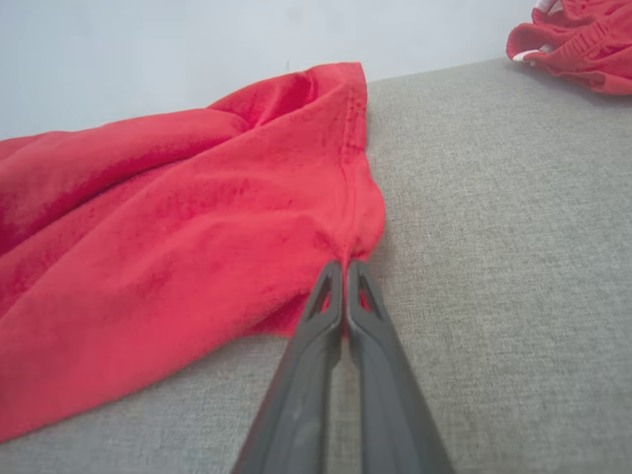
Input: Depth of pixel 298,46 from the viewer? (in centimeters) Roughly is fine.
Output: The depth is 49cm.
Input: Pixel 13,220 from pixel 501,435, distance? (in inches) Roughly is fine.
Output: Looks like 10in.
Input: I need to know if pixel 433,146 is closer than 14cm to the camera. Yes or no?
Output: no
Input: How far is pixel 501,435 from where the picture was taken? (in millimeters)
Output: I'd say 88mm.
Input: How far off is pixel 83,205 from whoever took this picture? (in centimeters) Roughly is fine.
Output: About 21cm from the camera.
